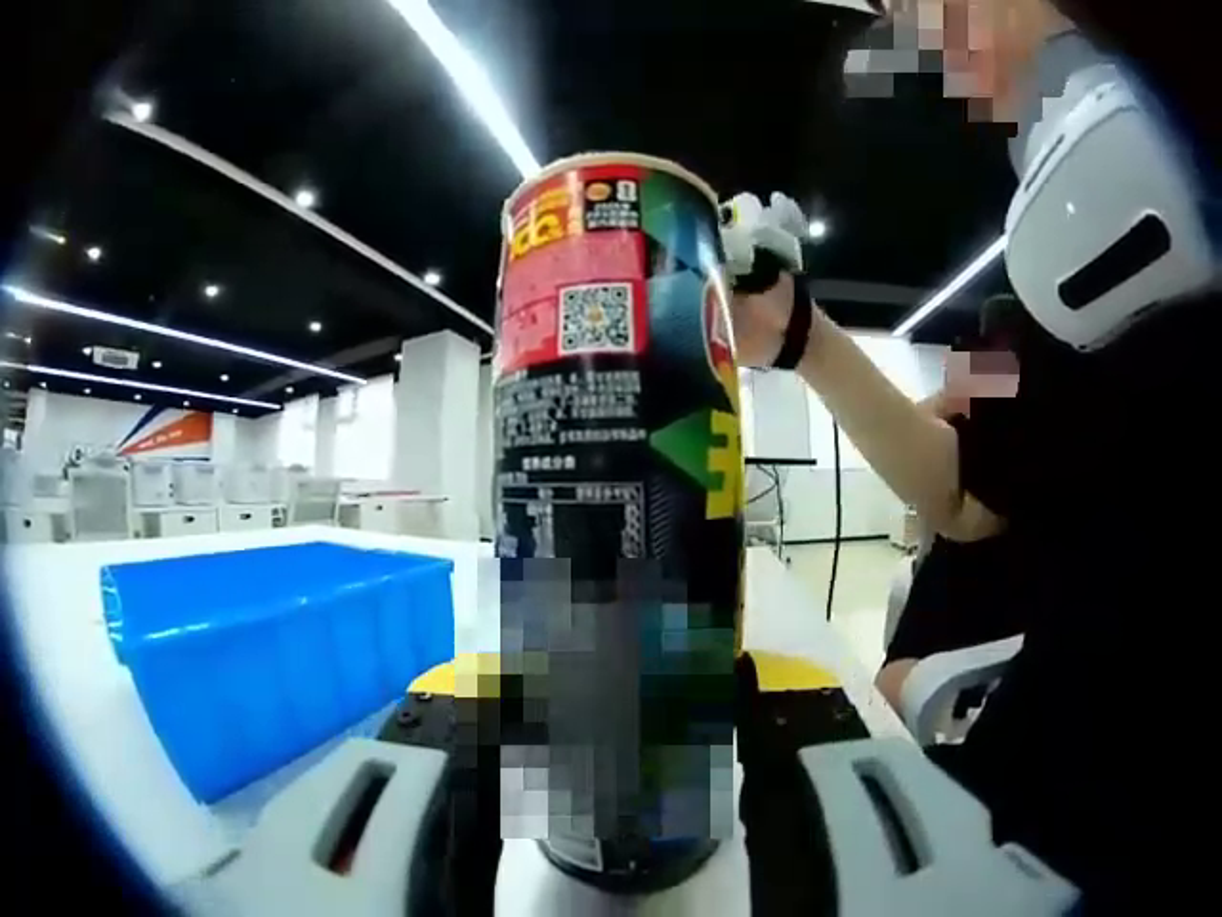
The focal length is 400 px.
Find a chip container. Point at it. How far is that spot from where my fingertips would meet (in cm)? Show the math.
Where the fingertips would meet: pixel (617, 620), depth ~ 12.4 cm
Chip container: pixel (615, 516), depth ~ 7.9 cm
Forward = object depth - fingertip depth = 7.9 - 12.4 = -4.5 cm
Right of the fingertips ~ 0.1 cm
Down from the fingertips ~ -4.0 cm
Straight-line distance = sqrt(forward**2 + right**2 + down**2) = sqrt((-4.5)**2 + 0.1**2 + (-4.0)**2) = 6.0 cm
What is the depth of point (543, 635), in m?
0.078
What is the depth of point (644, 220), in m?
0.085
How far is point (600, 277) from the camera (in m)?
0.084
